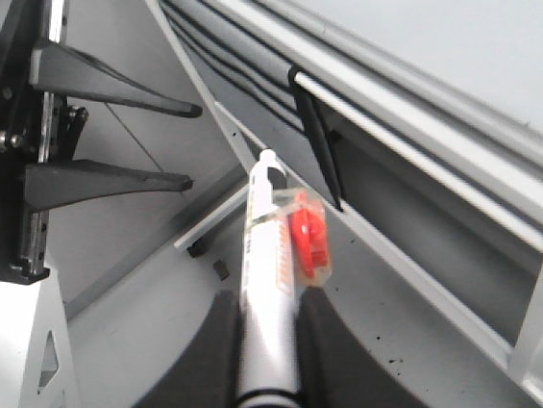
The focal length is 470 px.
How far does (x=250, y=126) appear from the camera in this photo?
0.879 m

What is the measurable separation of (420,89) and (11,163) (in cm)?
24.9

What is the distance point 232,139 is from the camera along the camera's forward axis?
117.4 centimetres

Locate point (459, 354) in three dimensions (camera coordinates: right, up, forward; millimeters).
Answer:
(406, -324, 1027)

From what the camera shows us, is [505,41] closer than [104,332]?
Yes

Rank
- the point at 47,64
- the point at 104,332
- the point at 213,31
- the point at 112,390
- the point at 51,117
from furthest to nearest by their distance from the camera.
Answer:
the point at 104,332 → the point at 112,390 → the point at 213,31 → the point at 51,117 → the point at 47,64

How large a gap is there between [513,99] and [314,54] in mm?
214

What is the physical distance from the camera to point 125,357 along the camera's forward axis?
1.288 meters

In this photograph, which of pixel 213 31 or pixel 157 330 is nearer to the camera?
pixel 213 31

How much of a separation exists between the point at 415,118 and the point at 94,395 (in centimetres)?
121.1

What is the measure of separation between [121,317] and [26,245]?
47.01 inches

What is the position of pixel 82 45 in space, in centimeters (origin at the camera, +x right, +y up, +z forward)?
(-33.9, 28.3, 84.6)

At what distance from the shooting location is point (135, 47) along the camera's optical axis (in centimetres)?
89.9

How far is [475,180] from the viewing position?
36.6cm

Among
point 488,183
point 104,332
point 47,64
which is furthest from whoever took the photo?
point 104,332

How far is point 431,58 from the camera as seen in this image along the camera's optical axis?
0.294 meters

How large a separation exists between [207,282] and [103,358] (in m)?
0.347

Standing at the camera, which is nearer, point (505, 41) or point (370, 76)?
point (505, 41)

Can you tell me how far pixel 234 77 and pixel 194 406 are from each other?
666 mm

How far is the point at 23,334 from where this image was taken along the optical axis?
450 mm

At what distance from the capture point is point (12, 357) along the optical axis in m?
0.451

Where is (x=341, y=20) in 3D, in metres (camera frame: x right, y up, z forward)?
(0.053, 0.137, 0.353)

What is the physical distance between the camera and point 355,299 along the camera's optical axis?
117.0cm
